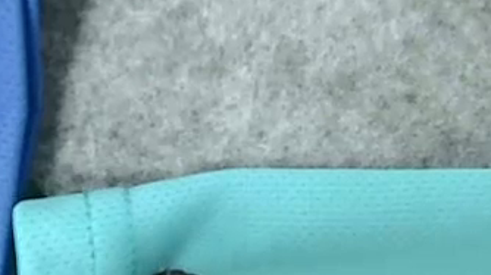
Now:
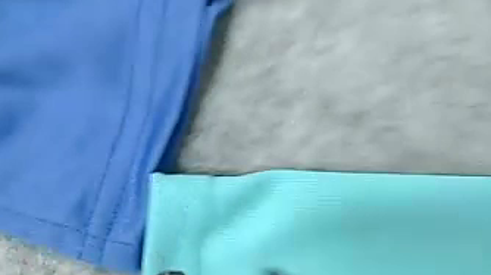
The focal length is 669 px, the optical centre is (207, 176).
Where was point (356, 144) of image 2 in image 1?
[345, 128]
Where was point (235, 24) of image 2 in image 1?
out of view
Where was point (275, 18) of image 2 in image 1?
out of view
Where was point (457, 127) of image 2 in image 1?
out of view
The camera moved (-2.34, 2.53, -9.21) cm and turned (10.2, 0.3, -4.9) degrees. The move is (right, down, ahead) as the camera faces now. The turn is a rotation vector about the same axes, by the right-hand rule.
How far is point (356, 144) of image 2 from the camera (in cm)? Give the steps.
Match in image 1: (345, 128)
Lens distortion: small
Without the rotation = (345, 128) rotated by (-10.2, -0.3, 4.9) degrees = (340, 259)
Parallax in y = 259 - 144 = 115 px
Pixels from centre = 259 - 176 = 83 px
Depth = (focal length · move down - pixels from centre · move ahead) / parallax = (669 · 2.53 - 83 · (-9.21)) / 115 = (1692.57 - (-764.43)) / 115 = 2457 / 115 = 21.4 cm
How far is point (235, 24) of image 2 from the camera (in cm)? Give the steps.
Match in image 1: out of view, so can't triangulate
Depth by eye ≈ 21.4 cm
